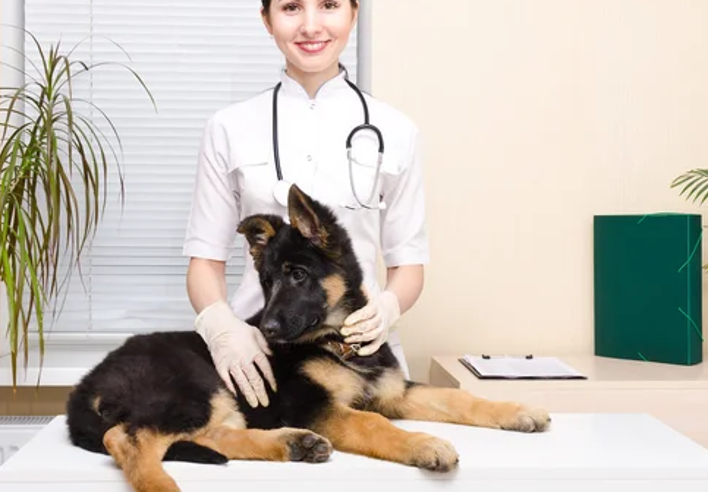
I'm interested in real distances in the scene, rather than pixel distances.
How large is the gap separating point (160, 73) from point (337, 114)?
1409mm

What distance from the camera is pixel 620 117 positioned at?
9.93 ft

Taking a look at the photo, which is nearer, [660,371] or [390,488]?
[390,488]

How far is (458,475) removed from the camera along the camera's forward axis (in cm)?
119

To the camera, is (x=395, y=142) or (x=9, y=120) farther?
(x=9, y=120)

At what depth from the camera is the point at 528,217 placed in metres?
3.03

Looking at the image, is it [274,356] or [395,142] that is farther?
[395,142]

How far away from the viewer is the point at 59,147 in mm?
2956

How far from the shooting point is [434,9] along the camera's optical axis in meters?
2.98

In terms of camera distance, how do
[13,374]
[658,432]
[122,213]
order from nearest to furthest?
[658,432] → [13,374] → [122,213]

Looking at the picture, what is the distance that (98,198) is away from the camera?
9.78 ft

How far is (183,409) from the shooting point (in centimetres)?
133

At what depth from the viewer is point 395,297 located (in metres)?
1.67

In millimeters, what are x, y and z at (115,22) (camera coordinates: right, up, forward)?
(-889, 832, 3017)

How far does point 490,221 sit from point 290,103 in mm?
1321

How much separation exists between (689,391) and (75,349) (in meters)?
2.12

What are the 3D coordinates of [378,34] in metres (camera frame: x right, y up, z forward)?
(0.09, 0.76, 2.96)

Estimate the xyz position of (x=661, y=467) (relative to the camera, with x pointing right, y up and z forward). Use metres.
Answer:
(0.44, -0.32, 1.20)

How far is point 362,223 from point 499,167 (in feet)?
4.13

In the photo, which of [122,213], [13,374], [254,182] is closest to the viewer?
[254,182]

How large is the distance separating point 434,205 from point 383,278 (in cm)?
35

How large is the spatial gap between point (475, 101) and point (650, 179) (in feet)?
2.29

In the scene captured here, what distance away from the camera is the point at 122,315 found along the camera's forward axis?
10.1ft
